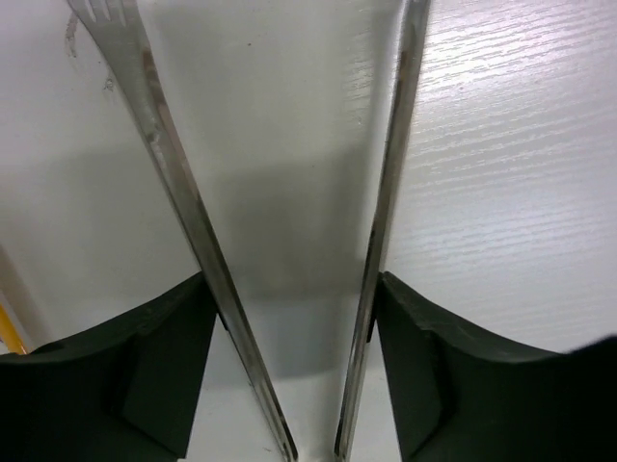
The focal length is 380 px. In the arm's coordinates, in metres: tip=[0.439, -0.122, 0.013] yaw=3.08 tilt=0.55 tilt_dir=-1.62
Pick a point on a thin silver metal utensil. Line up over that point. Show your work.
Thin silver metal utensil: at (112, 21)
Spot straight below the gripper: (295, 277)
Gap right in the image ~ -0.055 m
Gap up in the image ~ 0.090 m
Image right, in the arm's axes = (cos(yaw), sin(yaw)) = (cos(3.08), sin(3.08)) = (-0.998, 0.062)
Image up, in the arm's axes = (-sin(yaw), cos(yaw)) = (-0.062, -0.998)
Move = gap right * image right + gap up * image up = -0.055 * (-0.998, 0.062) + 0.090 * (-0.062, -0.998) = (0.049, -0.093) m
Goal = tip + move = (0.439, -0.122) + (0.049, -0.093) = (0.488, -0.215) m
Distance to move = sqrt(0.049**2 + (-0.093)**2) = 0.105 m
Already lined up (within 0.02 m)? 0.105 >= 0.02, so no
